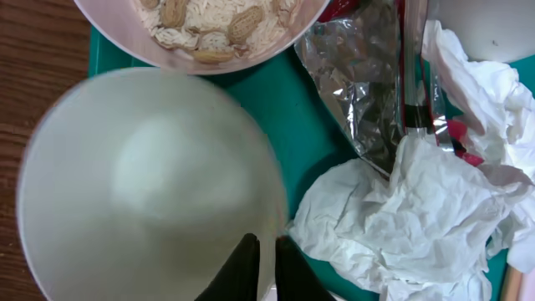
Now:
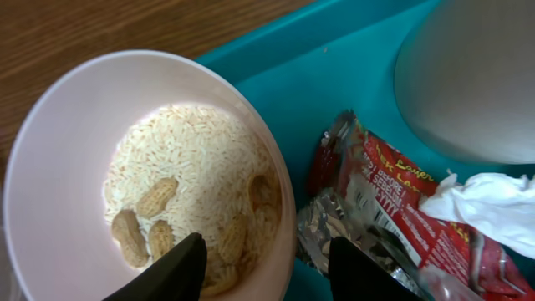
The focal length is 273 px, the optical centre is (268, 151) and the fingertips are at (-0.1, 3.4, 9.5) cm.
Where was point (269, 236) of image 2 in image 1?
[274, 38]
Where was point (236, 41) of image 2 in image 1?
out of view
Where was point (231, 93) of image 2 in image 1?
out of view
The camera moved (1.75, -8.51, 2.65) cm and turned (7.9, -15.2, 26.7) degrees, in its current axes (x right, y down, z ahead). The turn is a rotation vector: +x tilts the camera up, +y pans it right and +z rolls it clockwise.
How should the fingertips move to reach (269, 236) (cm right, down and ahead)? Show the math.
In image 1: (274, 38)
Lens distortion: small
With the camera's turn undone = (274, 38) rotated by (-7.9, 15.2, -26.7) degrees = (301, 70)
Parallax in y = 70 - 236 = -166 px
Pixels from centre = 70 - 151 = -81 px
Depth = (focal length * move down - pixels from centre * move ahead) / parallax = (273 * (-8.51) - (-81) * 2.65) / (-166) = (-2323.23 - (-214.65)) / (-166) = -2108.58 / (-166) = 12.7 cm
Right of the camera = (x - centre x) * depth / focal length = (269 - 268) * 12.7 / 273 = 0.0 cm
Down from the camera = (y - centre y) * depth / focal length = (236 - 151) * 12.7 / 273 = 4.0 cm
Offset = (right, down, depth) - fingertips = (0.0, 4.0, 12.7) - (-0.1, 3.4, 9.5) = (0.1, 0.6, 3.2) cm
Between the fingers? no
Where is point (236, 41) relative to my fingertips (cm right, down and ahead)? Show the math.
In image 1: out of view, so can't triangulate
Depth by eye: about 12.1 cm
Right of the camera = (x - centre x) * depth / focal length = (236 - 268) * 12.1 / 273 = -1.4 cm
Down from the camera = (y - centre y) * depth / focal length = (41 - 151) * 12.1 / 273 = -4.9 cm
Offset = (right, down, depth) - fingertips = (-1.4, -4.9, 12.1) - (-0.1, 3.4, 9.5) = (-1.3, -8.3, 2.6) cm
Between the fingers? no
